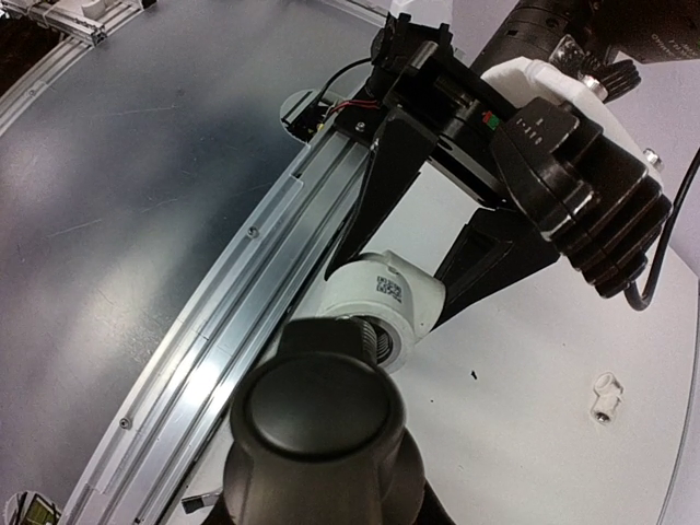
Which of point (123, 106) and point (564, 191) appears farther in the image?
point (123, 106)

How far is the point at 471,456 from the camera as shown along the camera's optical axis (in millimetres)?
373

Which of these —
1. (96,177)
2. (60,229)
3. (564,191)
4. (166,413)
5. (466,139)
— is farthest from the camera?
(96,177)

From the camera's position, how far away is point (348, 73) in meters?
0.52

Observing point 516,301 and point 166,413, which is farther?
point 516,301

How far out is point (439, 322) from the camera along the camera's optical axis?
0.536 feet

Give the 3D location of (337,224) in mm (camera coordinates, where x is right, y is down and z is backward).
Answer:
(-5, -44, -427)

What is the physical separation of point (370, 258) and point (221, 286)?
10.38 inches

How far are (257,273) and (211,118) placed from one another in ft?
0.72

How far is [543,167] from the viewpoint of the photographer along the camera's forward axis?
0.06 metres

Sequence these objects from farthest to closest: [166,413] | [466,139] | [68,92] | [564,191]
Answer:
[68,92] → [166,413] → [466,139] → [564,191]

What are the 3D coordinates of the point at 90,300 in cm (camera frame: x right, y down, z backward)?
(-27.2, 4.0, -34.4)

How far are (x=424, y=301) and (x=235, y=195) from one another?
1.043 ft

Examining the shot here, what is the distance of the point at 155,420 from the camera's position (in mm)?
320

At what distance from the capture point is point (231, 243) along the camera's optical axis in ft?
1.29

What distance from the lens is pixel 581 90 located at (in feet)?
0.21

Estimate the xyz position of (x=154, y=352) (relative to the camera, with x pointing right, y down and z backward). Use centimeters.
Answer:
(-18.9, 9.0, -34.2)

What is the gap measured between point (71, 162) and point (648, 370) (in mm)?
908

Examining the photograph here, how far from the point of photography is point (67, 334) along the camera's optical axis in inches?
12.85

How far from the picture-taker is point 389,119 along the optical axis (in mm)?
126

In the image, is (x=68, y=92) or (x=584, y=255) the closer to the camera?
(x=584, y=255)

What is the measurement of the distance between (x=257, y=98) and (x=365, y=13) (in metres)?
0.30

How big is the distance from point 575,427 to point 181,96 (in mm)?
698
